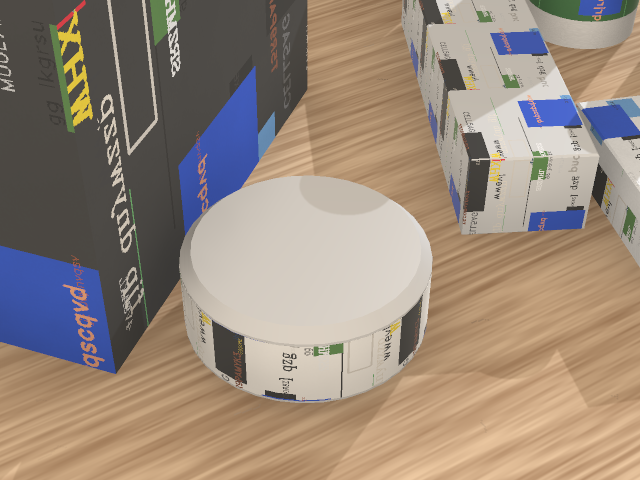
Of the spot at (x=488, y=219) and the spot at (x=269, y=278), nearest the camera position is the spot at (x=269, y=278).
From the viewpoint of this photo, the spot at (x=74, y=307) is 35 cm away.
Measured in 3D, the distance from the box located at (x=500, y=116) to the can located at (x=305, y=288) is 12 cm.
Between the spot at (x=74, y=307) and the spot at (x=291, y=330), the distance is 7 cm.
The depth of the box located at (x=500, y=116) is 42 cm.
